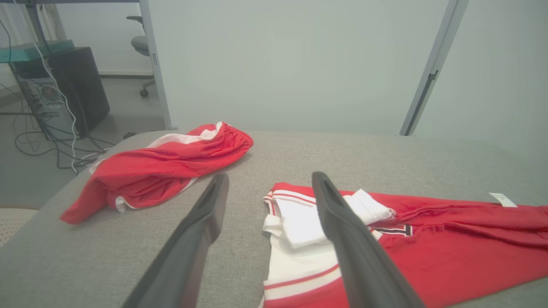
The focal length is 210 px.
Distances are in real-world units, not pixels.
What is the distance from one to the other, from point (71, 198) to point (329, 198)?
42.5cm

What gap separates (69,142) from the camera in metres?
1.210

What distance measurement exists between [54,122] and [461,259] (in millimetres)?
1776

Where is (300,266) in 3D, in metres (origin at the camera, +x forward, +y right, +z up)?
(0.230, 0.030, -0.112)

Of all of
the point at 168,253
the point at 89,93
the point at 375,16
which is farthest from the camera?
the point at 89,93

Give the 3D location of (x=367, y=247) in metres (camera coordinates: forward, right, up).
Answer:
(0.062, 0.028, -0.025)

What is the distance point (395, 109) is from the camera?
33.16 inches

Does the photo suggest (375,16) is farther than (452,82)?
No

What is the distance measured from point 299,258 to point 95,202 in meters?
0.275

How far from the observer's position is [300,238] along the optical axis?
0.760 feet

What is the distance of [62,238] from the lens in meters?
0.259

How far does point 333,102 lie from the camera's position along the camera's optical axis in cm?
82.2

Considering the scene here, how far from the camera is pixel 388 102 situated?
2.708 feet

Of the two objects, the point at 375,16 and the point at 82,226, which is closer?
the point at 82,226

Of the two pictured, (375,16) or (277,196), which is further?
(375,16)

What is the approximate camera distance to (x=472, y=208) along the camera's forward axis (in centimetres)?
29.2

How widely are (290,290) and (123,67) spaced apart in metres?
3.211

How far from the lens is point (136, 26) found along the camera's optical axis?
2.236m

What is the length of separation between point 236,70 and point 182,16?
0.230 m

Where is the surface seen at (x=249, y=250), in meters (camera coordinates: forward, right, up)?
(0.254, -0.029, -0.104)

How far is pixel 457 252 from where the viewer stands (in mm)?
254

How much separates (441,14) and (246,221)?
90.5 centimetres

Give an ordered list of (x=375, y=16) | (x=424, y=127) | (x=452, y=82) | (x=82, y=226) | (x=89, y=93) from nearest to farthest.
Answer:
(x=82, y=226) → (x=375, y=16) → (x=452, y=82) → (x=424, y=127) → (x=89, y=93)
